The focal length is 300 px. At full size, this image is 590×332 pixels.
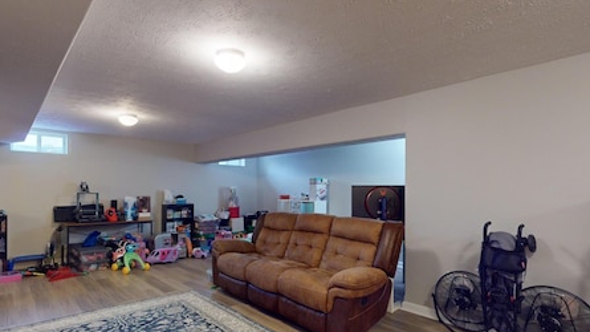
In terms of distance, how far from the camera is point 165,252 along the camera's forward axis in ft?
16.3

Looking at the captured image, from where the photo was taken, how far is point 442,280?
110 inches

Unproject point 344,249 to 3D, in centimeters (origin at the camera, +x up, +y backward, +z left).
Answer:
(-90, -321, -51)

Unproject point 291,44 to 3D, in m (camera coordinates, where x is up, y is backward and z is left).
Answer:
(0.83, -2.19, 0.04)

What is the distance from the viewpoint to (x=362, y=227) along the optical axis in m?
3.19

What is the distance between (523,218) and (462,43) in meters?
1.54

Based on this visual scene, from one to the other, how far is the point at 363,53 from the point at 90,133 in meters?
4.86

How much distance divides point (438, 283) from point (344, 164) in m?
3.48

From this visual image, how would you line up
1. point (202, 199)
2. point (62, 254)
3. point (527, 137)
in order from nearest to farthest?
point (527, 137)
point (62, 254)
point (202, 199)

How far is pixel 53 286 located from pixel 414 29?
15.9 feet

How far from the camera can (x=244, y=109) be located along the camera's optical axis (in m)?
3.79

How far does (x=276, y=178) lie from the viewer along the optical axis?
7326mm

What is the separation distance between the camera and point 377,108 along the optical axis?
355cm

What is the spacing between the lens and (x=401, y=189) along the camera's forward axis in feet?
11.7

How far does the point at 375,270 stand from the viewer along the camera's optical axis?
2.70 meters

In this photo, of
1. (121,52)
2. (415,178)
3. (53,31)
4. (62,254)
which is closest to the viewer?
(53,31)

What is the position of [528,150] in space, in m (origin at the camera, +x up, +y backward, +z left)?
(0.11, -2.66, -1.91)

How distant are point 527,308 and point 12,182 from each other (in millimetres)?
6500

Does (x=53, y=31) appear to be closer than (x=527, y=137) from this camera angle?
Yes

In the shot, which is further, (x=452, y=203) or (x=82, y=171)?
(x=82, y=171)

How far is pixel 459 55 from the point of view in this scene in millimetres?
2434

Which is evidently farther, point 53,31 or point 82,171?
point 82,171

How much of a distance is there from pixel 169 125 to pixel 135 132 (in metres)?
0.93
